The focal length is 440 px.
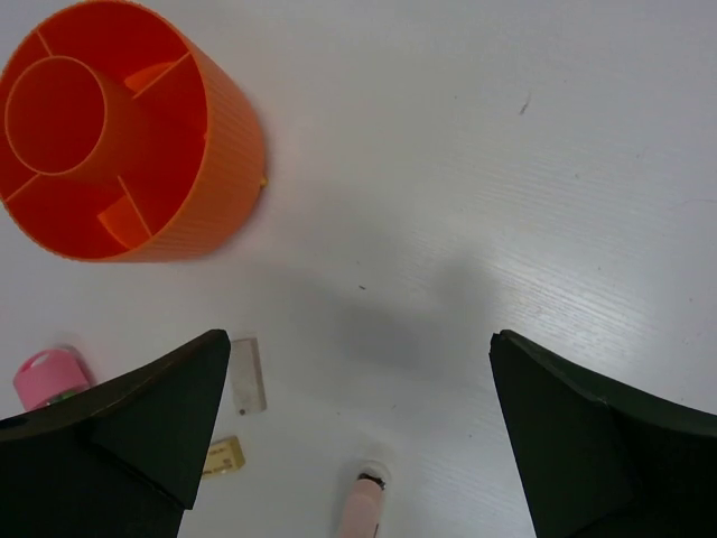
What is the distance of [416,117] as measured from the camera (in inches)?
11.94

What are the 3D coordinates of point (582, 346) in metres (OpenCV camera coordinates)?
(0.138, 0.046, 0.281)

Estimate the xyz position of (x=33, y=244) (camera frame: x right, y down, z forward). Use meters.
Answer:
(-0.281, -0.025, 0.367)

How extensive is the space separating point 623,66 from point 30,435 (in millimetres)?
339

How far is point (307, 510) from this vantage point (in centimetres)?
31.7

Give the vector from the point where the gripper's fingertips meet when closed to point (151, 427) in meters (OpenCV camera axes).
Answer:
(-0.044, 0.012, -0.054)

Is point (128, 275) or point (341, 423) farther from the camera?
point (128, 275)

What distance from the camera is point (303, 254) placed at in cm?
31.9

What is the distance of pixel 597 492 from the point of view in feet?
0.272

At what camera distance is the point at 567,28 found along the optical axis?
0.932 feet

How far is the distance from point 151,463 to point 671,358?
11.61 inches

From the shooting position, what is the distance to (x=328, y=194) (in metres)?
0.315

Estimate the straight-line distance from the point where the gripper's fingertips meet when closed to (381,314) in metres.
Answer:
0.159

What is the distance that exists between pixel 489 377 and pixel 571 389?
0.686 feet

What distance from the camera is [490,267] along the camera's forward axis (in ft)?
0.961

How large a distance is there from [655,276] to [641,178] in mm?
62

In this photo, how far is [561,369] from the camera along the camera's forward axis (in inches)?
4.06

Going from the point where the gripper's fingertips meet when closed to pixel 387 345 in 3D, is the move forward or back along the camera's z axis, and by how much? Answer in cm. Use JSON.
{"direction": "forward", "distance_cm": 15.8}

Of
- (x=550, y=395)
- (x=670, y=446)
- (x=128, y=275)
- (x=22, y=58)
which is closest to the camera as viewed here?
(x=670, y=446)

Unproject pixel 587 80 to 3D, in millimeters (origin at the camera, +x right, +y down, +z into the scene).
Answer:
(143, -125, 282)

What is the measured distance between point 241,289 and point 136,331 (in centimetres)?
9.7

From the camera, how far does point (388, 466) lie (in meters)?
0.305

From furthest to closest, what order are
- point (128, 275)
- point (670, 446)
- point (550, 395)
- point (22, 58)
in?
point (128, 275) → point (22, 58) → point (550, 395) → point (670, 446)

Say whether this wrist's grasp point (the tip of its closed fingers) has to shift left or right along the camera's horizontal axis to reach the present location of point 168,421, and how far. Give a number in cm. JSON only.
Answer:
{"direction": "left", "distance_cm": 4.4}

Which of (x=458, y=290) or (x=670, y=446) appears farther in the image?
(x=458, y=290)

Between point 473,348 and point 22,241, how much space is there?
37.8 centimetres

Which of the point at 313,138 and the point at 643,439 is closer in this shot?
the point at 643,439
